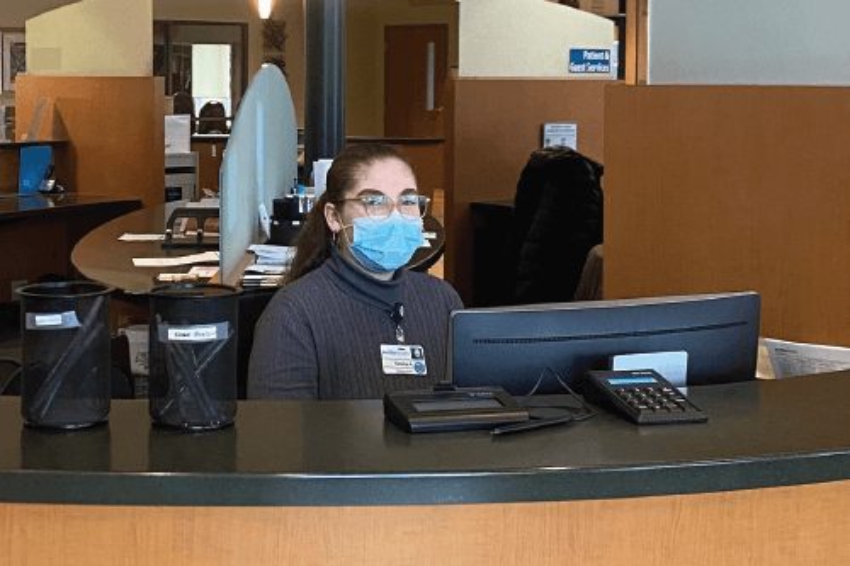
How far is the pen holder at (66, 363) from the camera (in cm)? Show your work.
Edge pixels: (66, 282), (65, 429)
True size ~ 17.5 cm
Size in the image = sqrt((66 - 65)**2 + (429 - 282)**2) = 147 px
Focal length ~ 1190 px
Depth = focal length * true size / size in the image = 1190 * 17.5 / 147 = 141.7 cm
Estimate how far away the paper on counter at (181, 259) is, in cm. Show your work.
Edge pixels: (133, 264), (219, 256)
True size ~ 32.3 cm
Size in the image = sqrt((219 - 133)**2 + (264 - 256)**2) = 86 px
Depth = focal length * true size / size in the image = 1190 * 32.3 / 86 = 446.9 cm
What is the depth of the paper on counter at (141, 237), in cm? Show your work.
Edge pixels: (118, 237), (164, 237)
True size ~ 19.9 cm
Size in the image = 164 - 118 = 46 px
Depth = focal length * true size / size in the image = 1190 * 19.9 / 46 = 514.8 cm
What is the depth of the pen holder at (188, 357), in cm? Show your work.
Edge pixels: (193, 283), (192, 429)
True size ~ 17.7 cm
Size in the image = sqrt((193 - 192)**2 + (429 - 283)**2) = 146 px
Depth = focal length * true size / size in the image = 1190 * 17.7 / 146 = 144.3 cm
